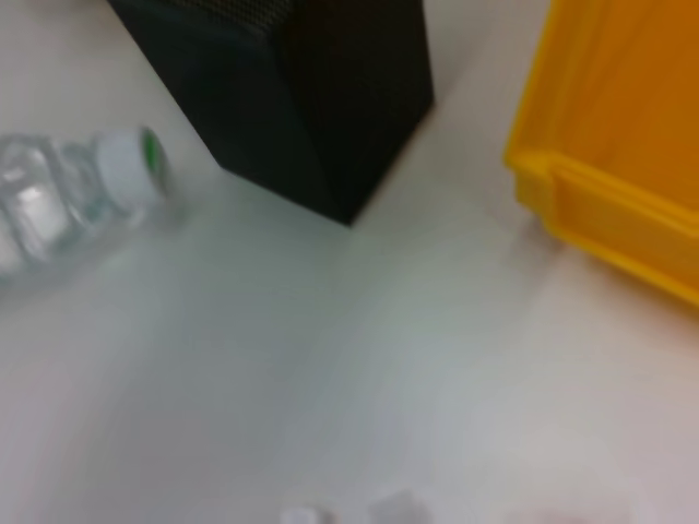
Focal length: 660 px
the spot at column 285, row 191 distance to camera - 27 cm
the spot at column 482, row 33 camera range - 30 cm
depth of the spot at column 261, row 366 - 25 cm
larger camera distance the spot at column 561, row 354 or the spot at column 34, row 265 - the spot at column 34, row 265
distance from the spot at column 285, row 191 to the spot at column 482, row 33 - 12 cm
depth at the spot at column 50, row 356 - 27 cm
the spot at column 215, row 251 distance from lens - 27 cm
